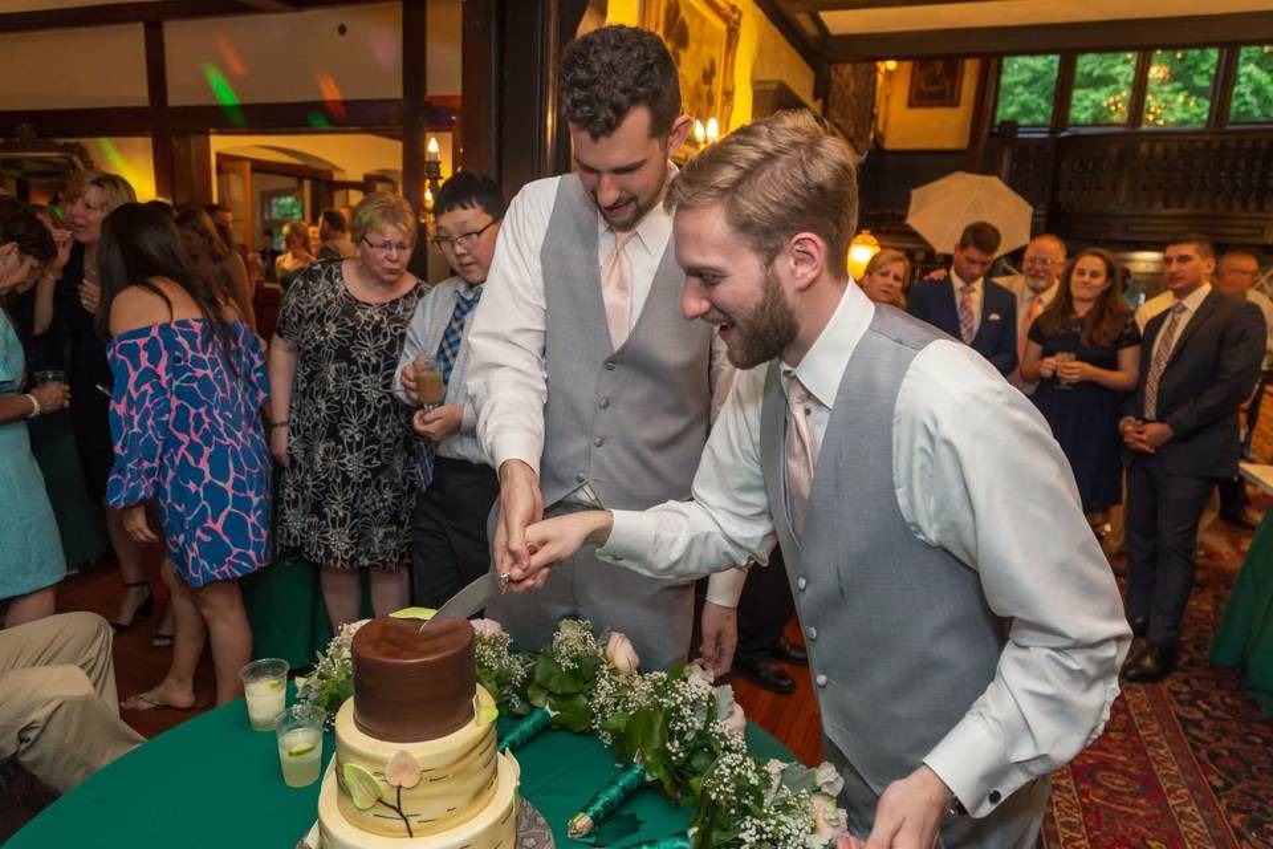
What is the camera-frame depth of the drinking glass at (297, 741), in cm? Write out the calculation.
Edge pixels: (302, 703), (295, 788)
Real size across the view ≈ 14.1 cm
Apparent size = sqrt((302 - 295)^2 + (788 - 703)^2) = 85 px
Focal length ≈ 830 px
Depth = focal length * real size / apparent size = 830 * 14.1 / 85 = 137.7 cm
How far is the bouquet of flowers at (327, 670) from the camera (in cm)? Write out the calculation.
Edge pixels: (367, 620), (300, 702)
Real size across the view ≈ 19.4 cm
Apparent size = sqrt((367 - 300)^2 + (702 - 620)^2) = 106 px
Depth = focal length * real size / apparent size = 830 * 19.4 / 106 = 151.9 cm
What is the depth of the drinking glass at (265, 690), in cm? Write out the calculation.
Edge pixels: (265, 658), (265, 731)
Real size across the view ≈ 13.3 cm
Apparent size = 731 - 658 = 73 px
Depth = focal length * real size / apparent size = 830 * 13.3 / 73 = 151.2 cm
